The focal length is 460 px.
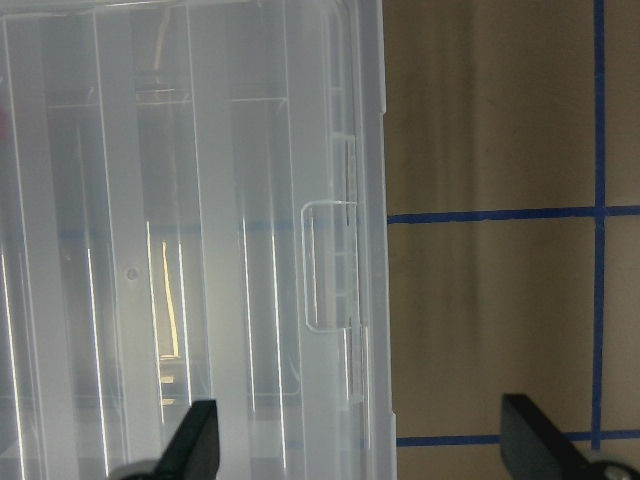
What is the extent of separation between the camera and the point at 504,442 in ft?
0.474

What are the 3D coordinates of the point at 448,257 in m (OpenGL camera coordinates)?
(0.129, -0.016, -0.471)

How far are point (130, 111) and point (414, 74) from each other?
26.4 centimetres

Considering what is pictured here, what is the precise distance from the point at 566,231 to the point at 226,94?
354 mm

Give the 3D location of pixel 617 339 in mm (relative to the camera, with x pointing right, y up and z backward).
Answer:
(305, -101, -476)

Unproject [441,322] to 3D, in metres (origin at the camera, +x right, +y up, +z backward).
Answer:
(0.124, -0.083, -0.478)

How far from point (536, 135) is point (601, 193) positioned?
88 millimetres

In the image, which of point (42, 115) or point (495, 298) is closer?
point (42, 115)

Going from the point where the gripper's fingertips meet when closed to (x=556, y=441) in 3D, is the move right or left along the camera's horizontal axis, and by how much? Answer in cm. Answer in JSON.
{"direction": "right", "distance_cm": 4.6}

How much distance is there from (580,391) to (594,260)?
138 mm

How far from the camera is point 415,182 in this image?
464 millimetres

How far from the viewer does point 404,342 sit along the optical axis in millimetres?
480

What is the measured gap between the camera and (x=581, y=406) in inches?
19.05

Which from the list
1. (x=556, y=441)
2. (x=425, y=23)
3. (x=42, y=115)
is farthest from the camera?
(x=425, y=23)

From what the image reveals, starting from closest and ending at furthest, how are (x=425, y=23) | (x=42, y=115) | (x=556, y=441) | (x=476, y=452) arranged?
(x=556, y=441)
(x=42, y=115)
(x=425, y=23)
(x=476, y=452)

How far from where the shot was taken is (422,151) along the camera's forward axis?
1.512 ft

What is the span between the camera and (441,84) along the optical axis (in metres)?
0.454

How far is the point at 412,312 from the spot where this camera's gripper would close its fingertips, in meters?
0.327

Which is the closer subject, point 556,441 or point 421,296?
point 556,441

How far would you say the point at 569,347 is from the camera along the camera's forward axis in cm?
47.8

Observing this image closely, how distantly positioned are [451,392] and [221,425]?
0.238 meters

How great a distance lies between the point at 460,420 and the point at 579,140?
309 mm

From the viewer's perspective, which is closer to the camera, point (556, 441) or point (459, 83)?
point (556, 441)

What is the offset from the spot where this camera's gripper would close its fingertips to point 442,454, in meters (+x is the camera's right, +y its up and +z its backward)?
(0.117, -0.169, -0.332)

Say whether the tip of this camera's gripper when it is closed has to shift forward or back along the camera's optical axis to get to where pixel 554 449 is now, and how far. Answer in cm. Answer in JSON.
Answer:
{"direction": "back", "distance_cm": 4.8}

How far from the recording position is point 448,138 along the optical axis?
0.459 meters

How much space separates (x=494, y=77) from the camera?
0.453 meters
